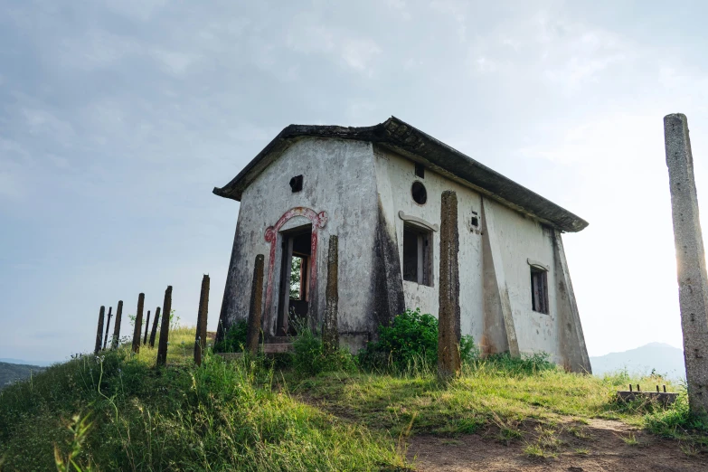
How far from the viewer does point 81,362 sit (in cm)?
1252

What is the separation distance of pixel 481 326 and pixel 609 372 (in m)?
2.79

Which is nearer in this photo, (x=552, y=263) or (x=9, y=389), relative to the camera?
(x=9, y=389)

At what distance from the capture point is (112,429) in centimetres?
578

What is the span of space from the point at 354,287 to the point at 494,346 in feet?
13.2

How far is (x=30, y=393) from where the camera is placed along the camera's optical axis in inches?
406

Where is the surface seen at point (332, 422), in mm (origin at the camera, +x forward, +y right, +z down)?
(5645, -230, 1980)

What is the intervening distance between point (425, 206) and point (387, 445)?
282 inches

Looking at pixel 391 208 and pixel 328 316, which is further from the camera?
pixel 391 208

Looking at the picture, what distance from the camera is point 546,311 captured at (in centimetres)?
1481

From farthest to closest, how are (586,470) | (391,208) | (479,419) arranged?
(391,208) → (479,419) → (586,470)

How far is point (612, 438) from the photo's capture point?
5105 mm

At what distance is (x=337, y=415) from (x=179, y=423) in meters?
1.75

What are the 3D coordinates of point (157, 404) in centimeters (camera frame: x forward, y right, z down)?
(611, -225, 193)

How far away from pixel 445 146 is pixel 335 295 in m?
4.01

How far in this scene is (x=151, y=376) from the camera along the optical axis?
30.2 feet

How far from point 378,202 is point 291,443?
242 inches

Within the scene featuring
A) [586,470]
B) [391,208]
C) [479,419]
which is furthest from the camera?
[391,208]

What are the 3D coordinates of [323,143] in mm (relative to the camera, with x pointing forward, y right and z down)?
(11641, -672, -2027)

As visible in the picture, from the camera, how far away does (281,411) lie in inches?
216

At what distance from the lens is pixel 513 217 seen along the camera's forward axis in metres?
14.1

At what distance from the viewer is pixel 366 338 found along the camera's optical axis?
966 centimetres

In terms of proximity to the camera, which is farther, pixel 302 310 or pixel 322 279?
pixel 302 310
